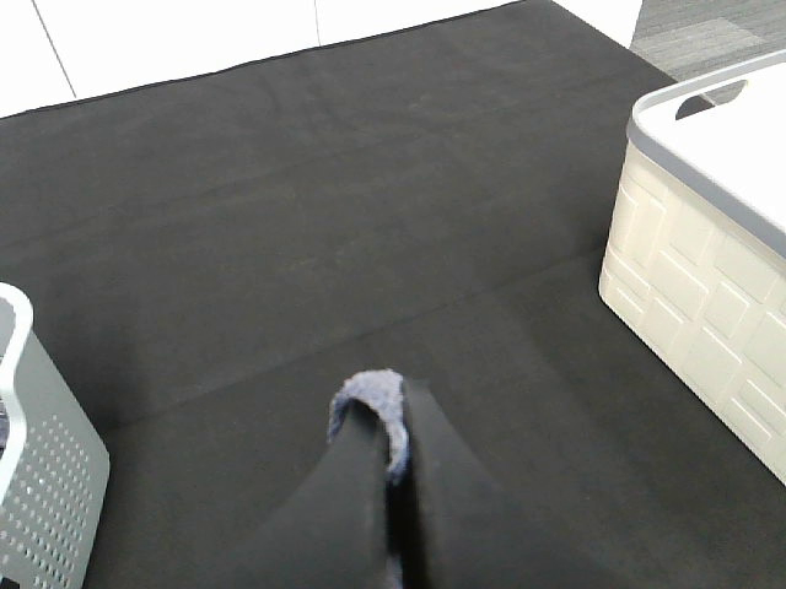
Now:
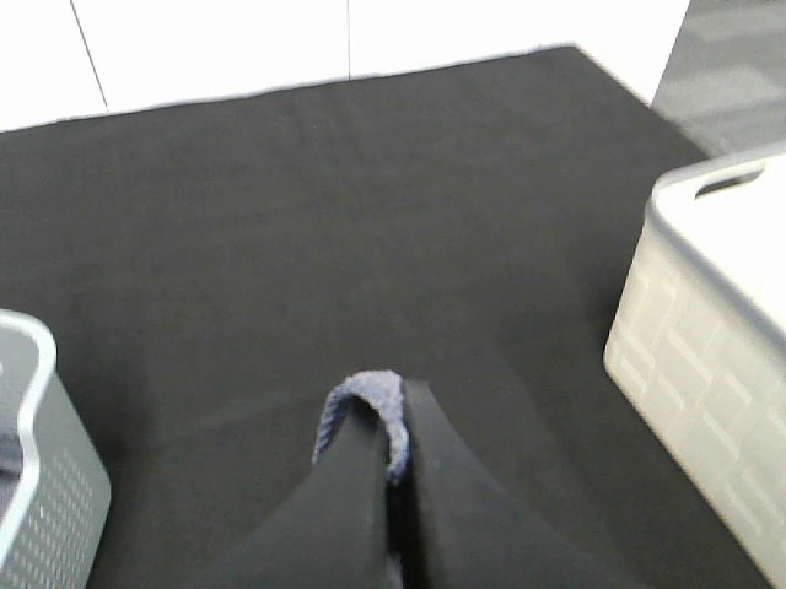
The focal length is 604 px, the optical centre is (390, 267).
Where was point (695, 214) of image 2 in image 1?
[678, 131]
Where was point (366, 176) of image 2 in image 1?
[345, 138]
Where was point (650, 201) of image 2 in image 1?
[631, 120]
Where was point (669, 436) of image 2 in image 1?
[671, 357]
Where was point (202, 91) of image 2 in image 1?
[171, 72]
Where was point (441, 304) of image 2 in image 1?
[431, 255]
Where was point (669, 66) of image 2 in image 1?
[641, 21]
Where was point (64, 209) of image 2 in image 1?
[39, 196]
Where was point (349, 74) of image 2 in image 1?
[319, 42]
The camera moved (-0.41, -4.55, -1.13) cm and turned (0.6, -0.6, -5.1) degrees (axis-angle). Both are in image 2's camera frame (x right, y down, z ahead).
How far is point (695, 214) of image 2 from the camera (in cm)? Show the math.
Same point in image 1: (678, 131)
Lens distortion: small
Corrected for the turn = (678, 131) rotated by (-0.6, 0.6, 5.1) degrees = (696, 163)
Shift in y = 163 - 214 = -51 px
Pixels from centre = 163 - 267 = -104 px
Depth = (focal length * move down - pixels from centre * move ahead) / shift = (604 * (-4.55) - (-104) * (-1.13)) / (-51) = (-2748.2 - 117.52) / (-51) = -2865.72 / (-51) = 56.2 cm
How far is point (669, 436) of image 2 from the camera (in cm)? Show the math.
Same point in image 1: (671, 357)
Lens distortion: small
Corrected for the turn = (671, 357) rotated by (-0.6, 0.6, 5.1) degrees = (670, 389)
Shift in y = 389 - 436 = -47 px
Pixels from centre = 389 - 267 = 122 px
Depth = (focal length * move down - pixels from centre * move ahead) / shift = (604 * (-4.55) - 122 * (-1.13)) / (-47) = (-2748.2 - (-137.86)) / (-47) = -2610.34 / (-47) = 55.5 cm
